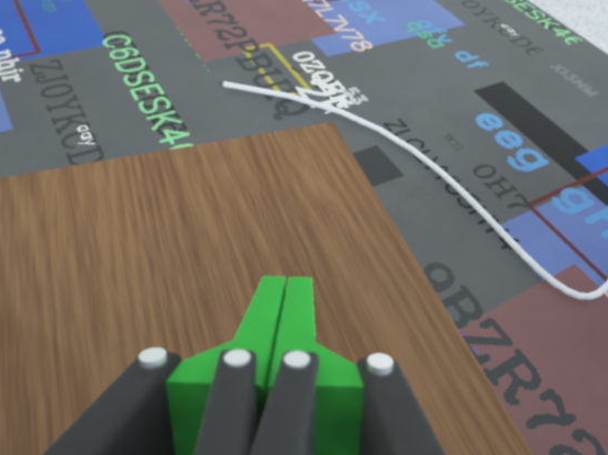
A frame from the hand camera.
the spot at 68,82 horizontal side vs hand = Left
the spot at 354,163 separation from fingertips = 21 cm
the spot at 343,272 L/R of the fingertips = Right
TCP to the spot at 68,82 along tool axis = 25 cm
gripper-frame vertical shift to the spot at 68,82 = Up 5 cm
